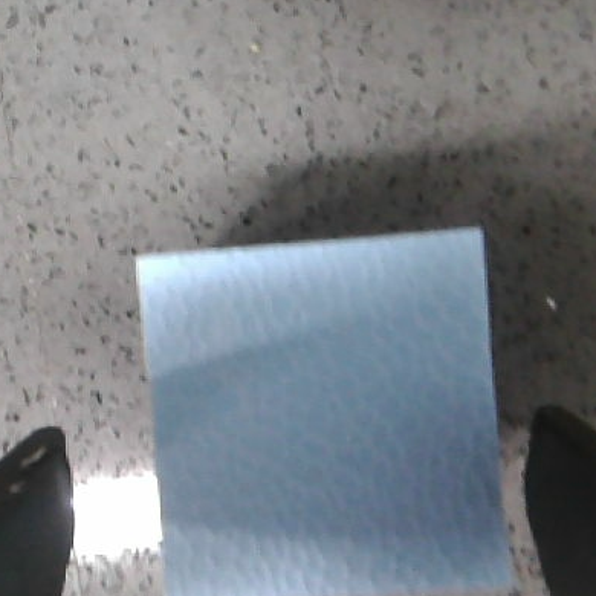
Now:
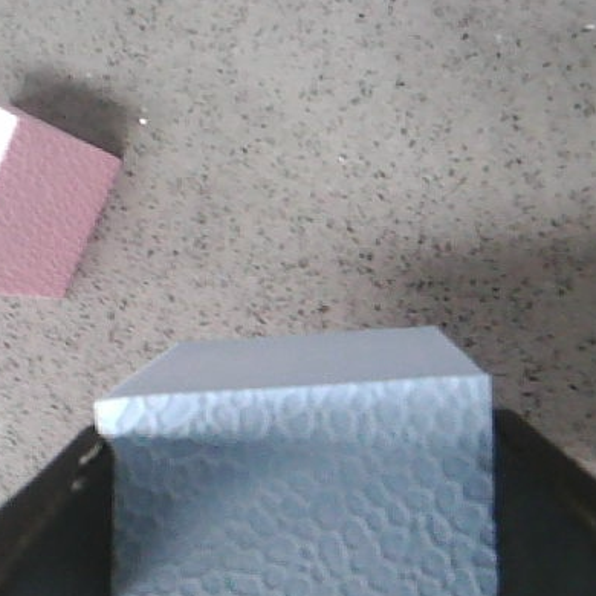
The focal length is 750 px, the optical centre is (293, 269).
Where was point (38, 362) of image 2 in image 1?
out of view
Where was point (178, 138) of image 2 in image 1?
out of view
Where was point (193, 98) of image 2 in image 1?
out of view
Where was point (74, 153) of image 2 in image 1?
out of view
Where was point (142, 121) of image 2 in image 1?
out of view
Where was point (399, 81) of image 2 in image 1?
out of view
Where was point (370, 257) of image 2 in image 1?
out of view
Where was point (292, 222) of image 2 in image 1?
out of view
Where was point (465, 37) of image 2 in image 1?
out of view
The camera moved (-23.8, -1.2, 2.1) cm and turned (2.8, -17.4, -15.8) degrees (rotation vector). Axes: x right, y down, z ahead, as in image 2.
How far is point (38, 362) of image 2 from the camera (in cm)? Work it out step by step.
Same point in image 1: out of view, so can't triangulate
Estimated depth ≈ 29.7 cm
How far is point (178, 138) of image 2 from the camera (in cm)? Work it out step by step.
Same point in image 1: out of view, so can't triangulate
Estimated depth ≈ 28.5 cm
